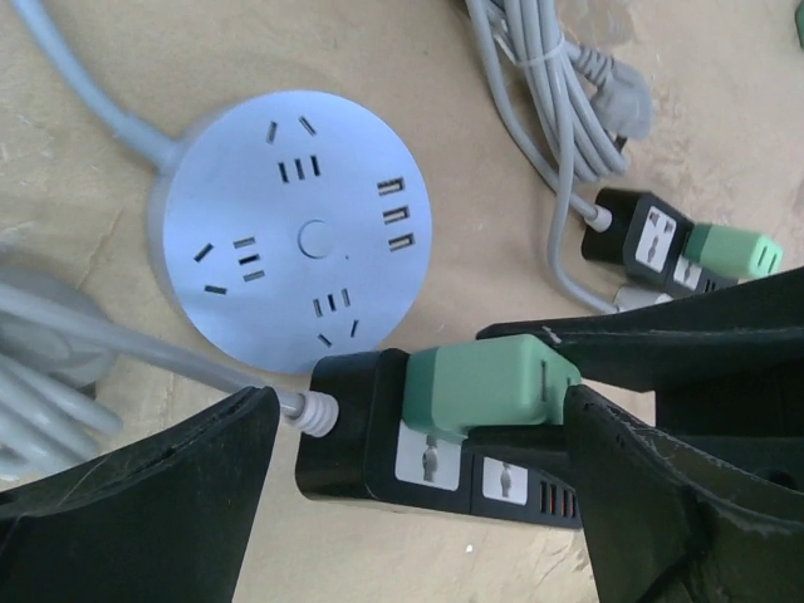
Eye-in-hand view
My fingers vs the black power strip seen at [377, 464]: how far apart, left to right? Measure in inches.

0.5 inches to the left

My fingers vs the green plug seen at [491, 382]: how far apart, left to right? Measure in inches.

0.8 inches to the right

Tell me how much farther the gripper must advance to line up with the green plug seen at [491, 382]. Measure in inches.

0.3 inches

